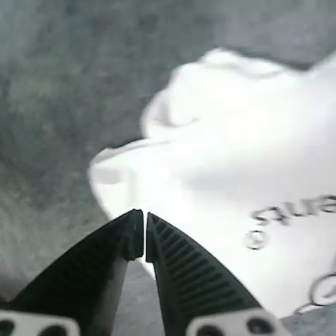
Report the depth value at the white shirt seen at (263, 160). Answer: about 16.4 cm
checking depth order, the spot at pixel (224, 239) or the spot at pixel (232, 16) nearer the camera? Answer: the spot at pixel (232, 16)
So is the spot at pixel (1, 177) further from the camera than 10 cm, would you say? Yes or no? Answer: yes
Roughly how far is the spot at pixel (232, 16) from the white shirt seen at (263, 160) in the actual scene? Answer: about 7.0 cm
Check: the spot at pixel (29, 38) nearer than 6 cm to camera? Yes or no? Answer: no
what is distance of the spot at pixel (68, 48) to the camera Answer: about 14.6 cm
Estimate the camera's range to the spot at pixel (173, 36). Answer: about 14.1 cm
